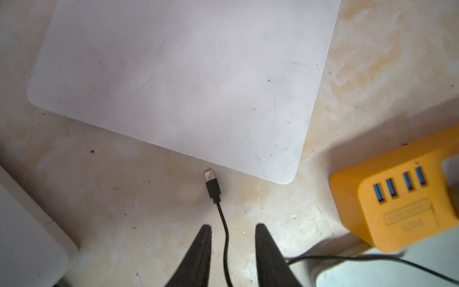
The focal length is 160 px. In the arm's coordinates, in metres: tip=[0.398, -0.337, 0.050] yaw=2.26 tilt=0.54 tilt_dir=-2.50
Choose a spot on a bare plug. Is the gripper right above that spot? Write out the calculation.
Bare plug: at (211, 182)
Where the gripper would land: (229, 210)
Gap right in the picture ≈ -0.014 m
Gap up in the picture ≈ 0.022 m
Picture right, in the arm's axes = (cos(yaw), sin(yaw)) = (cos(2.26), sin(2.26)) = (-0.636, 0.772)
Picture up, in the arm's axes = (-sin(yaw), cos(yaw)) = (-0.772, -0.636)
Move = gap right * picture right + gap up * picture up = -0.014 * (-0.636, 0.772) + 0.022 * (-0.772, -0.636) = (-0.008, -0.025) m
New position = tip + move = (0.398, -0.337) + (-0.008, -0.025) = (0.390, -0.362) m
Length of the move = sqrt((-0.008)^2 + (-0.025)^2) = 0.026 m
Lined up (within 0.02 m)? 0.026 >= 0.02, so no
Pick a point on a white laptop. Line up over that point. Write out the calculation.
White laptop: at (186, 86)
Where the gripper would land: (229, 210)
Gap right in the picture ≈ -0.034 m
Gap up in the picture ≈ 0.091 m
Picture right, in the arm's axes = (cos(yaw), sin(yaw)) = (cos(2.26), sin(2.26)) = (-0.636, 0.772)
Picture up, in the arm's axes = (-sin(yaw), cos(yaw)) = (-0.772, -0.636)
Move = gap right * picture right + gap up * picture up = -0.034 * (-0.636, 0.772) + 0.091 * (-0.772, -0.636) = (-0.049, -0.084) m
New position = tip + move = (0.398, -0.337) + (-0.049, -0.084) = (0.349, -0.421) m
Length of the move = sqrt((-0.049)^2 + (-0.084)^2) = 0.097 m
Lined up already (within 0.02 m)? 0.097 >= 0.02, so no
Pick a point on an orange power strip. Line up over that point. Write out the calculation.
Orange power strip: at (397, 203)
Where the gripper would land: (229, 210)
Gap right in the picture ≈ 0.112 m
Gap up in the picture ≈ 0.012 m
Picture right, in the arm's axes = (cos(yaw), sin(yaw)) = (cos(2.26), sin(2.26)) = (-0.636, 0.772)
Picture up, in the arm's axes = (-sin(yaw), cos(yaw)) = (-0.772, -0.636)
Move = gap right * picture right + gap up * picture up = 0.112 * (-0.636, 0.772) + 0.012 * (-0.772, -0.636) = (-0.080, 0.079) m
New position = tip + move = (0.398, -0.337) + (-0.080, 0.079) = (0.318, -0.258) m
Length of the move = sqrt((-0.080)^2 + 0.079^2) = 0.112 m
Lined up already (within 0.02 m)? 0.112 >= 0.02, so no
